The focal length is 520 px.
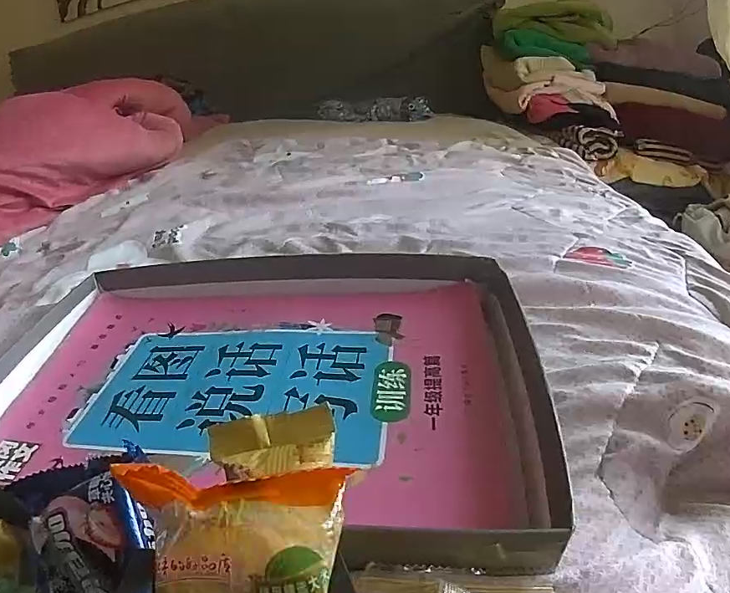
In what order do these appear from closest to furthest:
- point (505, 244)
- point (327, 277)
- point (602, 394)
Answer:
point (602, 394) < point (327, 277) < point (505, 244)

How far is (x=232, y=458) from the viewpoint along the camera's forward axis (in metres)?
0.121

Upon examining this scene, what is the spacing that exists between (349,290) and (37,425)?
0.731ft

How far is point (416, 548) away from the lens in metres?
0.150

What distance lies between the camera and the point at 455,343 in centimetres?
29.7

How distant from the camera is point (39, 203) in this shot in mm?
730

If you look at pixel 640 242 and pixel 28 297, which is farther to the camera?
pixel 640 242

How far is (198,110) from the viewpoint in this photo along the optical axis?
1887 mm

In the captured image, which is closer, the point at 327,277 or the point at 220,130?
the point at 327,277

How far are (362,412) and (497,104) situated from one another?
1862 mm

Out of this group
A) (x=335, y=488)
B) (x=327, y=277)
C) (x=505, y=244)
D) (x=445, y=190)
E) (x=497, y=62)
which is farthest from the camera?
(x=497, y=62)

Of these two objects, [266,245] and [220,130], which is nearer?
[266,245]

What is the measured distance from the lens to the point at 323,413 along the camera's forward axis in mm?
135

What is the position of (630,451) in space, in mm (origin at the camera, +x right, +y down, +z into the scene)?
(135, 65, 223)

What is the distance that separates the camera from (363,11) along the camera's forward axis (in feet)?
6.245

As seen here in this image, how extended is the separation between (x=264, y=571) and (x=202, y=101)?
209.2cm

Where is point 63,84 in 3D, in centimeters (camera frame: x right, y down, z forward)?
(-128.9, -109.1, 197.8)

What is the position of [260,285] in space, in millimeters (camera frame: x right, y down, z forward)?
(-74, -8, 367)

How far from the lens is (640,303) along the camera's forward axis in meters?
0.362

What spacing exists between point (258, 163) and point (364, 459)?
74.0cm

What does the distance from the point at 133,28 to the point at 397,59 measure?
1142 mm

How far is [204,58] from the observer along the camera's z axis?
1964mm

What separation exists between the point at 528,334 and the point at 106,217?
62.3cm
